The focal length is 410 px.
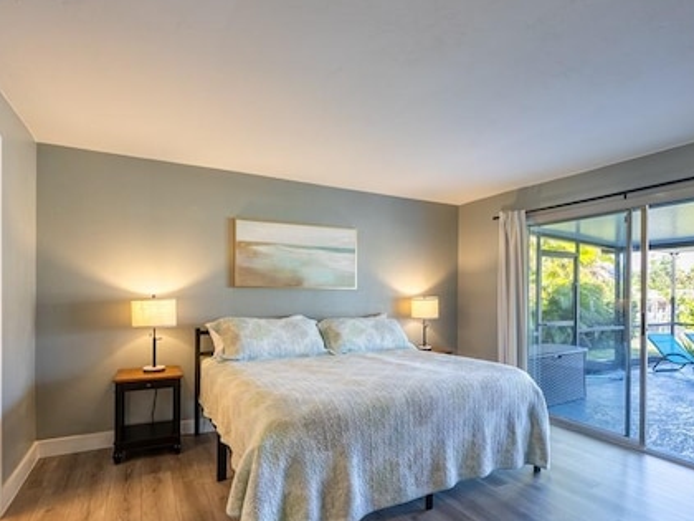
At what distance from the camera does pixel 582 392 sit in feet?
12.3

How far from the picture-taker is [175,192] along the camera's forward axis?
387 centimetres

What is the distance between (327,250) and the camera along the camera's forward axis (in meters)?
4.33

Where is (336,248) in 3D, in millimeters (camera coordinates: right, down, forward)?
(-81, -100, 4369)

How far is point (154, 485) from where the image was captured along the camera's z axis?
9.05 feet

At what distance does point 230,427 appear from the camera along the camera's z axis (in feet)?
7.91

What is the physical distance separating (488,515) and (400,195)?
11.2 feet

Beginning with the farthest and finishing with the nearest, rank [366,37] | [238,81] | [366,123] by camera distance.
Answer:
1. [366,123]
2. [238,81]
3. [366,37]

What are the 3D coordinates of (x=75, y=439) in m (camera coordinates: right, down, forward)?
(-2.11, 1.43, 3.41)

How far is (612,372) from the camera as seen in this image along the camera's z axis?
132 inches

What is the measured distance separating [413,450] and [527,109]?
2138mm

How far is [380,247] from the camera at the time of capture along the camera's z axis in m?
4.67

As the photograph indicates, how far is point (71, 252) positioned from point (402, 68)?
2946 mm

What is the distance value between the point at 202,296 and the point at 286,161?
4.70 ft

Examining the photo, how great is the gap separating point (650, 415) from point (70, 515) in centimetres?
480

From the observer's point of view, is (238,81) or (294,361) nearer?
(238,81)

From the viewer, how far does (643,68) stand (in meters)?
1.97

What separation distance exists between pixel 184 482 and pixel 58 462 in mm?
1124

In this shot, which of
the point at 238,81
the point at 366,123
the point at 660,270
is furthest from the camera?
the point at 660,270

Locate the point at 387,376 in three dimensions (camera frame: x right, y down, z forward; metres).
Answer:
(0.27, 0.75, 2.57)

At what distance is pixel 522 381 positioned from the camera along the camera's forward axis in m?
2.62

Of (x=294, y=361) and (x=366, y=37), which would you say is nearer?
(x=366, y=37)

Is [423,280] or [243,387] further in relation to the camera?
[423,280]
